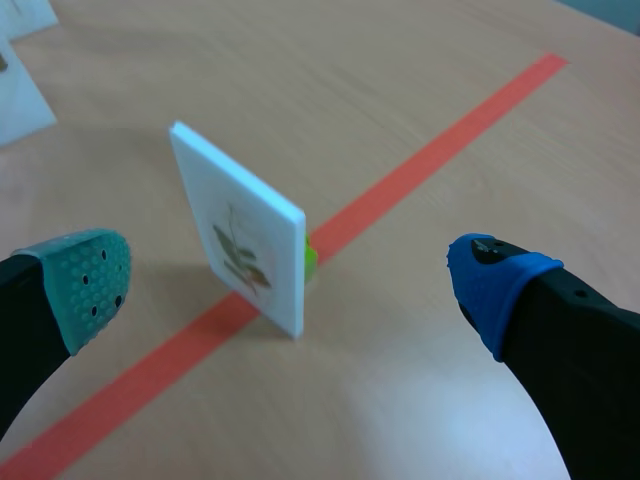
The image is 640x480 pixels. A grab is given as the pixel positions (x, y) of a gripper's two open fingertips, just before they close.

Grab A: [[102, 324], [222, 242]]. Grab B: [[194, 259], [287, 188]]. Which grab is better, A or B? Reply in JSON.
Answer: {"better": "B", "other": "misses"}

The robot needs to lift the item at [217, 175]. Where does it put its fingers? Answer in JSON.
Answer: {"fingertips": [[187, 255], [289, 189]]}

